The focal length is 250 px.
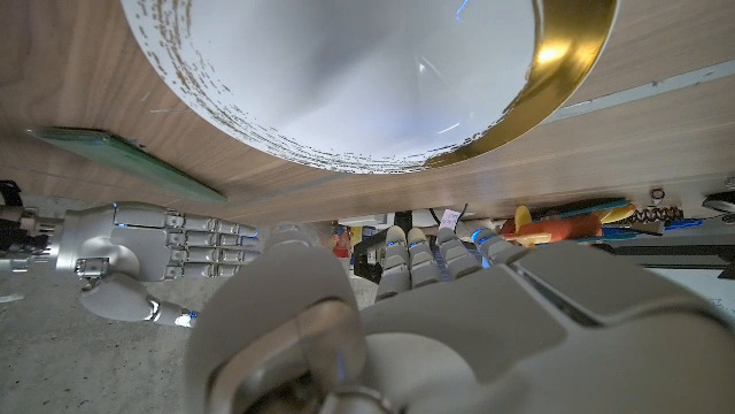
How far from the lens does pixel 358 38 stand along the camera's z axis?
0.14m

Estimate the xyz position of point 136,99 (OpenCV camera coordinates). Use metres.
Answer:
(-0.186, -0.088, 0.204)

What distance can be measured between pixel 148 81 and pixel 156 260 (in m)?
0.22

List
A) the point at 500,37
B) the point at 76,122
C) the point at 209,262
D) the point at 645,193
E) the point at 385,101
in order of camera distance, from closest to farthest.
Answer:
1. the point at 500,37
2. the point at 385,101
3. the point at 76,122
4. the point at 209,262
5. the point at 645,193

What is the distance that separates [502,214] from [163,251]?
2.811ft

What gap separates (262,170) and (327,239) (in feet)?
2.61

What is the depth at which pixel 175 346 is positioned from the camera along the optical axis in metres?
0.70

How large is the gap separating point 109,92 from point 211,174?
0.603 ft

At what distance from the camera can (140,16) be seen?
11.8 centimetres

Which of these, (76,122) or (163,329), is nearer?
(76,122)

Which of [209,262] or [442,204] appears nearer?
[209,262]

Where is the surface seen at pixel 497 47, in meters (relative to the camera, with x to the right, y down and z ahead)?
(0.073, -0.089, 0.143)

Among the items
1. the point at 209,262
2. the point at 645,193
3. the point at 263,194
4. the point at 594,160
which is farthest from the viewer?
the point at 645,193

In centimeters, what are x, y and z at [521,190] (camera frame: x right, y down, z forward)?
(24.8, -4.4, 41.1)

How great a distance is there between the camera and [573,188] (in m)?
0.40

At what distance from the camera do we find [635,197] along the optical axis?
58.8 centimetres

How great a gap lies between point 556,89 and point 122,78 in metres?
0.29

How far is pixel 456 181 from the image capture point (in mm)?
376

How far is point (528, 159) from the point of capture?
293 millimetres

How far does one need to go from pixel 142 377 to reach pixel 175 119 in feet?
2.39

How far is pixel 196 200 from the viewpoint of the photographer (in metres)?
0.47

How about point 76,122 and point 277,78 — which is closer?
point 277,78

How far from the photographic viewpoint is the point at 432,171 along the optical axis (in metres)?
0.34
